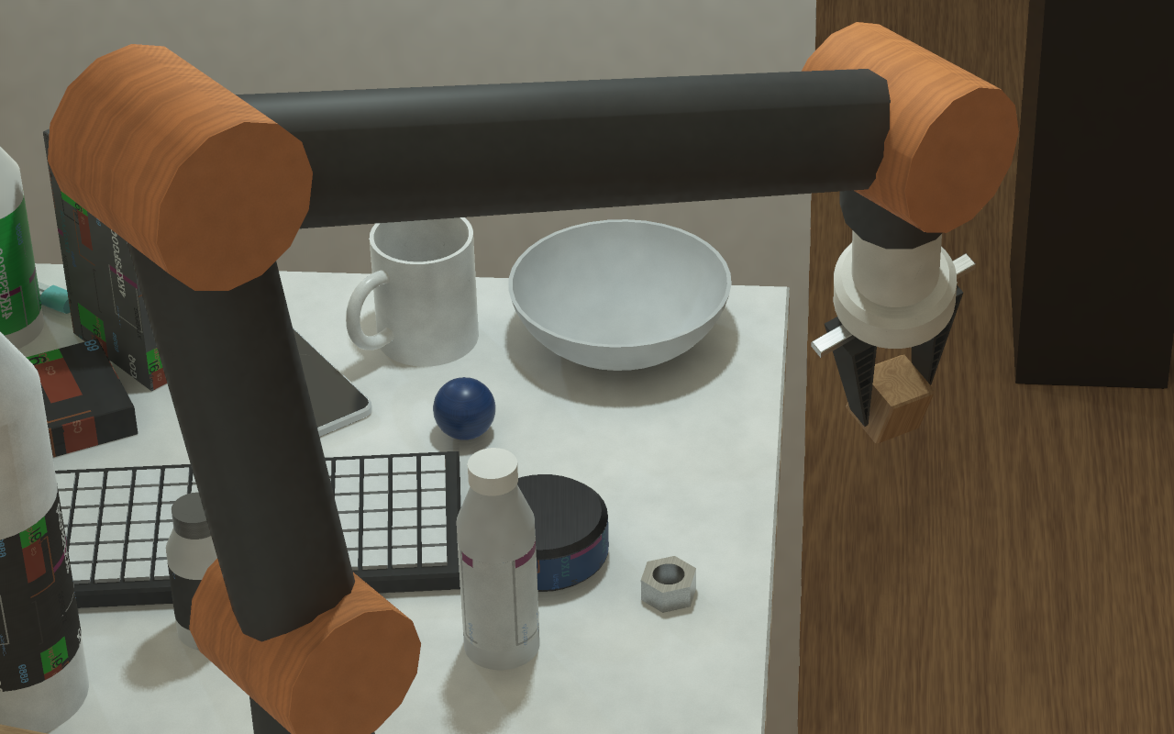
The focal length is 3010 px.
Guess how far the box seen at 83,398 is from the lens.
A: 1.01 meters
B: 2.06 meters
B
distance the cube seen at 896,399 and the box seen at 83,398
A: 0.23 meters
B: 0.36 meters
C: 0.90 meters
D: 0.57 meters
D
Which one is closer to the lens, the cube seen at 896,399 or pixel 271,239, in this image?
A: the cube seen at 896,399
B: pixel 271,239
B
